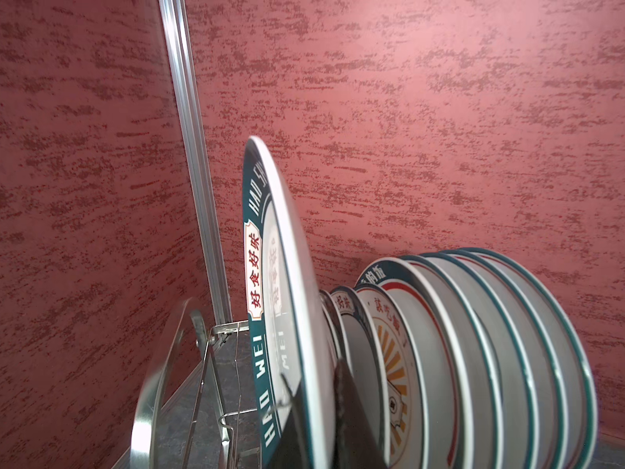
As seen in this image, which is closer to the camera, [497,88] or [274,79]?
[497,88]

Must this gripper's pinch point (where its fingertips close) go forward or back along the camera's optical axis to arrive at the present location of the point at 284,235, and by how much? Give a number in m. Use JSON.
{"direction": "back", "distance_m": 0.019}

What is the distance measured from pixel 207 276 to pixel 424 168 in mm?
593

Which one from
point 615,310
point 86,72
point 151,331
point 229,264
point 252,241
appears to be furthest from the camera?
point 229,264

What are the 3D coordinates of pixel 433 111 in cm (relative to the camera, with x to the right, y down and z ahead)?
(19.8, -18.9, 42.2)

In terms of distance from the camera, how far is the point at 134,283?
532 mm

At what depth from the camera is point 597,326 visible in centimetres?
46.4

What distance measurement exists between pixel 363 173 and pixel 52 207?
1.618 feet

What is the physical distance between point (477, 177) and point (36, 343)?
72.3 cm

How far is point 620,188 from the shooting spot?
0.377 meters

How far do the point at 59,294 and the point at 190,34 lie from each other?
0.494m

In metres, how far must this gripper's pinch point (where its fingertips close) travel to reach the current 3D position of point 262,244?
0.104

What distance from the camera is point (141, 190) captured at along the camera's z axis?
0.520m

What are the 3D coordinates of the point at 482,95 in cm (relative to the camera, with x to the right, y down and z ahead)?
(26.1, -20.0, 39.1)

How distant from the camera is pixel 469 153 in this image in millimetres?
427

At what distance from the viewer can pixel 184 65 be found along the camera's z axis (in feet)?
1.765

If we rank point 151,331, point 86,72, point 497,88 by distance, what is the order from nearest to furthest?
point 497,88, point 86,72, point 151,331

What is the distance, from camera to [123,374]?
0.538 metres

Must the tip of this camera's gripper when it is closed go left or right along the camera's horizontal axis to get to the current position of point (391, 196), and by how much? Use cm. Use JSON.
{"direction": "right", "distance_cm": 15.1}

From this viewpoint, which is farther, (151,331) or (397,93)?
(151,331)

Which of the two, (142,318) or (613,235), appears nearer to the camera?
(613,235)

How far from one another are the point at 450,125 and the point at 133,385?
765mm

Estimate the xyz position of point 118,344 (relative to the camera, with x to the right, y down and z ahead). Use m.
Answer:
(-0.369, 0.195, 0.520)

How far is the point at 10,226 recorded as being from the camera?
35.6 centimetres

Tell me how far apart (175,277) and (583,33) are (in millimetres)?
811

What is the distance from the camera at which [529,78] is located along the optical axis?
0.364m

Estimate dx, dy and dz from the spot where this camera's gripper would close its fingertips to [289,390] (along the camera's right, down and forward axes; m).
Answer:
(-0.016, 0.037, 0.062)
